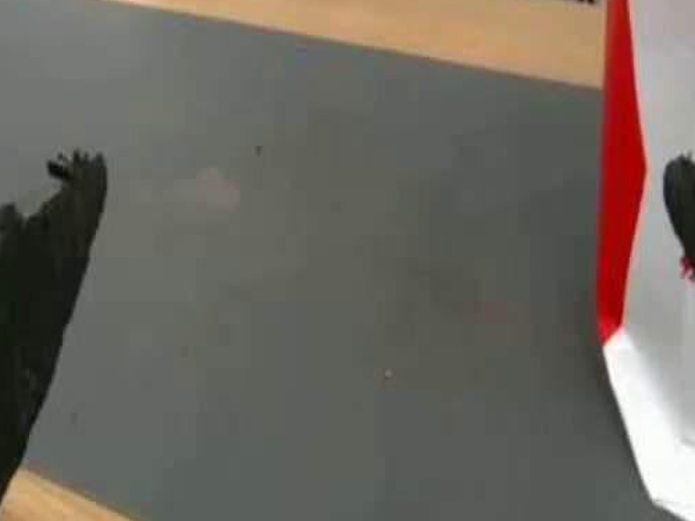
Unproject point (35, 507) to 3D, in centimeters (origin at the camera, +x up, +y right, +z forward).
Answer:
(-6.0, -10.1, 22.2)

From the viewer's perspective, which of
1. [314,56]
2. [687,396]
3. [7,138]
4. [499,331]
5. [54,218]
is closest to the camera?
[54,218]

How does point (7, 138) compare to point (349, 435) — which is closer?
point (349, 435)

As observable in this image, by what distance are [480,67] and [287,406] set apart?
363 mm

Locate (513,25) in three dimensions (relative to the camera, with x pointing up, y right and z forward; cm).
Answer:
(17.3, 16.4, 66.1)

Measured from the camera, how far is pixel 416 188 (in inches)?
15.46

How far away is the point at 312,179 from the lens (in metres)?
0.395

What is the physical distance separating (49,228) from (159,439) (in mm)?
147

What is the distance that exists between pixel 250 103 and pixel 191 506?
0.926ft

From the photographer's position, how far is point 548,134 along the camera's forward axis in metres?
0.461

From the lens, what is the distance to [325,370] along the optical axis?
0.277m

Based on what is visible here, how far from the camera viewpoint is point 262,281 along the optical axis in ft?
1.042

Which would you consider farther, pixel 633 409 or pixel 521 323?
pixel 521 323

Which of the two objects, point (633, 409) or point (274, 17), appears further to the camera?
point (274, 17)

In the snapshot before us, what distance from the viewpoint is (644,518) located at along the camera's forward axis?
229 millimetres

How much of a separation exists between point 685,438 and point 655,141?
7.3 centimetres

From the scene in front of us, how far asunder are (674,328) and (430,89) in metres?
0.315

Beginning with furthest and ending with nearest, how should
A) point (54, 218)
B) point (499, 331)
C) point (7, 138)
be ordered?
point (7, 138)
point (499, 331)
point (54, 218)

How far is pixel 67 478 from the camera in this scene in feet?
0.760

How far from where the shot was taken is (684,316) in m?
0.216

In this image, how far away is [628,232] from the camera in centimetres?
23.3

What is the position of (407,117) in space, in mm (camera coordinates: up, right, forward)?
(74, 42, 468)

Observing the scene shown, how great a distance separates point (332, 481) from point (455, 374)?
0.223 feet
